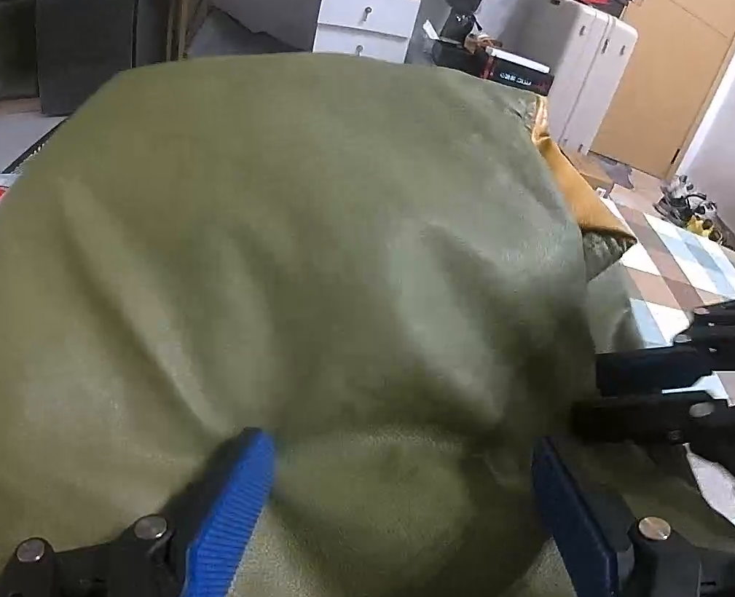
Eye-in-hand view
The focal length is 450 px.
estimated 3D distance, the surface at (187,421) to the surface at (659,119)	257.7 cm
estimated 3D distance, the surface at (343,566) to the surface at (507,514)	4.7 cm
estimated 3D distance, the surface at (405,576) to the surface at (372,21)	160.6 cm
